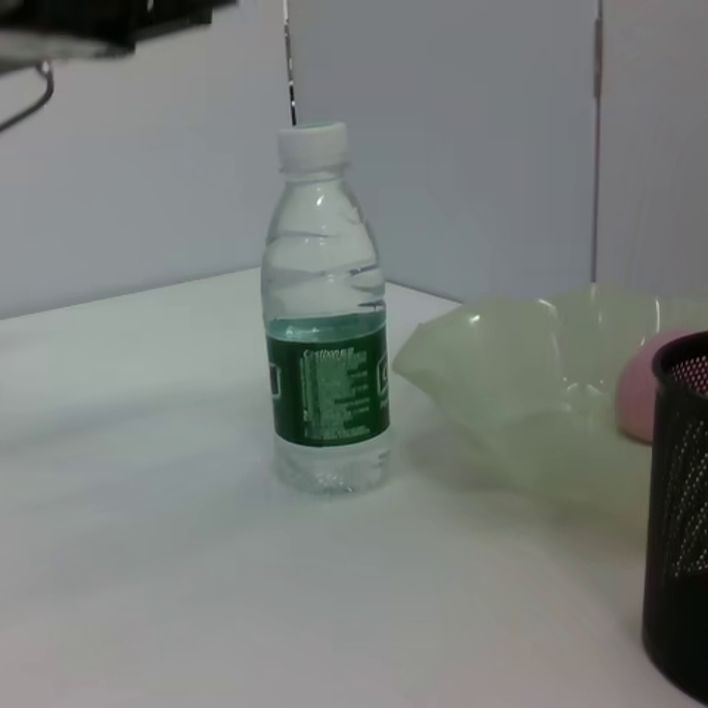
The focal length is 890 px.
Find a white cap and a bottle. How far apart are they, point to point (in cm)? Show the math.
White cap: pixel (310, 148), depth ≈ 39.9 cm
Bottle: pixel (322, 276), depth ≈ 40.9 cm
Offset in the image plane ≈ 5.7 cm
Depth offset = 40.9 − 39.9 = 1.0 cm
Distance = √(offset in the image plane² + depth offset²) = √(5.7² + 1.0²) = 5.8 cm
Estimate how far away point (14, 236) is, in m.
0.836
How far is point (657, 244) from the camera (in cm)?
55.7
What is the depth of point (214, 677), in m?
0.324
